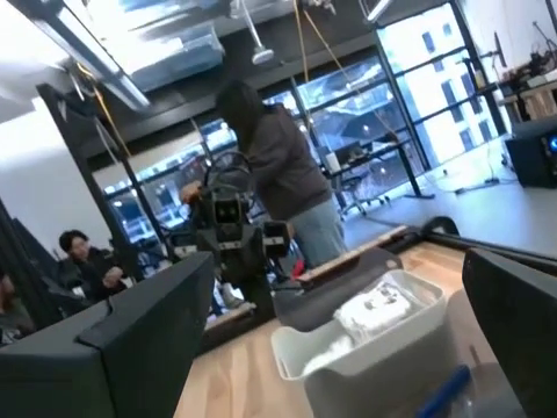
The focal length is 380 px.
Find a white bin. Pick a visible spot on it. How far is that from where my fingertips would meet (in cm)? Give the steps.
Where the fingertips would meet: pixel (348, 272), depth ≈ 10.9 cm
White bin: pixel (376, 383), depth ≈ 37.2 cm
Ahead = object depth − fingertip depth = 37.2 − 10.9 = 26.3 cm
Right of the fingertips ≈ 5.4 cm
Down from the fingertips ≈ 15.5 cm
Total distance = √(ahead² + right² + down²) = √(26.3² + 5.4² + 15.5²) = 31.0 cm
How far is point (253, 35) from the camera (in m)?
4.240
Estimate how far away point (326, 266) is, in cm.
89.1
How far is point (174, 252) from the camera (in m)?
0.576
